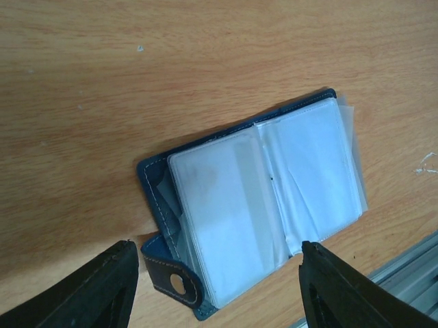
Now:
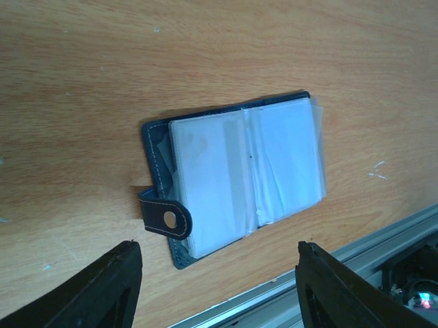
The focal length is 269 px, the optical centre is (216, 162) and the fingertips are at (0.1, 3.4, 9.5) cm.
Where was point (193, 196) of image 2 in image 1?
[206, 239]
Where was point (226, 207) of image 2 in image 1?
[249, 243]
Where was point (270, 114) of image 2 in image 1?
[290, 125]
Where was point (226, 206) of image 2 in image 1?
[248, 242]
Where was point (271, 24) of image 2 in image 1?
[279, 16]
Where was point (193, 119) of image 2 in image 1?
[196, 149]
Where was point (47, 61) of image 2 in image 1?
[13, 111]
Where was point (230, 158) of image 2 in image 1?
[246, 185]
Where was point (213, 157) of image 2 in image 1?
[226, 189]
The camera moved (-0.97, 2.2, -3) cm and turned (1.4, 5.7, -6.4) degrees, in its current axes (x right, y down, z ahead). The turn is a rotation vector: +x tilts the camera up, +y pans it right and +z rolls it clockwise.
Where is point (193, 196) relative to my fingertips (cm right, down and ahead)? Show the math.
In image 1: (206, 239)
Lens distortion: small
With the camera's turn undone = (206, 239) rotated by (-1.4, -5.7, 6.4) degrees = (170, 244)
Disparity in y = 244 − 196 = 48 px
Pixels from centre = 244 − 162 = 82 px
Depth = (focal length × move down − pixels from centre × move ahead) ÷ disparity = (269 × 2.2 − 82 × (-3)) ÷ 48 = (591.8 − (-246)) ÷ 48 = 837.8 ÷ 48 = 17.5 cm
Right of the camera = (x − centre x) × depth ÷ focal length = (193 − 216) × 17.5 ÷ 269 = -1.5 cm
Down from the camera = (y − centre y) × depth ÷ focal length = (196 − 162) × 17.5 ÷ 269 = 2.2 cm
Offset = (right, down, depth) − fingertips = (-1.5, 2.2, 17.5) − (0.1, 3.4, 9.5) = (-1.6, -1.2, 8.0) cm
Would the fingertips close on that exact spot? no
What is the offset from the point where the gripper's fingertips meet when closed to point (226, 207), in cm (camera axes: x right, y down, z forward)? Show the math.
In image 1: (249, 243)
Lens distortion: small
With the camera's turn undone = (249, 243) rotated by (-1.4, -5.7, 6.4) degrees = (213, 251)
Disparity in y = 251 − 207 = 44 px
Pixels from centre = 251 − 162 = 89 px
Depth = (focal length × move down − pixels from centre × move ahead) ÷ disparity = (269 × 2.2 − 89 × (-3)) ÷ 44 = (591.8 − (-267)) ÷ 44 = 858.8 ÷ 44 = 19.5 cm
Right of the camera = (x − centre x) × depth ÷ focal length = (226 − 216) × 19.5 ÷ 269 = 0.7 cm
Down from the camera = (y − centre y) × depth ÷ focal length = (207 − 162) × 19.5 ÷ 269 = 3.3 cm
Offset = (right, down, depth) − fingertips = (0.7, 3.3, 19.5) − (0.1, 3.4, 9.5) = (0.6, -0.1, 10.0) cm
Would the fingertips close on that exact spot? no
